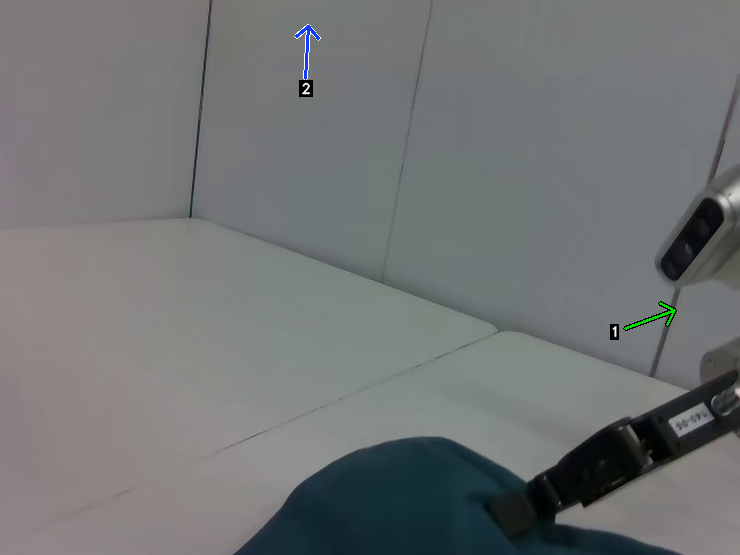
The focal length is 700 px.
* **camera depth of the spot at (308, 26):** 1.043 m.
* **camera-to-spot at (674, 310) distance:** 0.810 m.
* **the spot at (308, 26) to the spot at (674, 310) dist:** 0.642 m.
